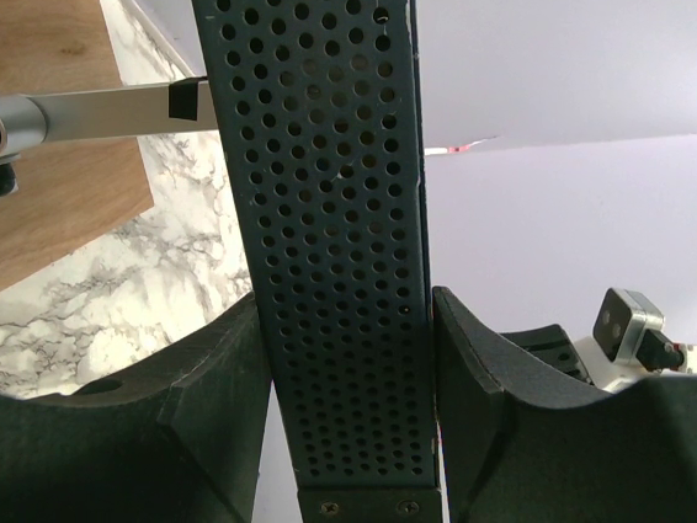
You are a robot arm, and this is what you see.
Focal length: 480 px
Input: Is the gripper going to be short of the wooden board at [43, 42] even after moving 140 mm in the direction it points? Answer yes or no.
Output: yes
Input: can u tell if the wooden board at [43, 42] is left or right of gripper
Output: left
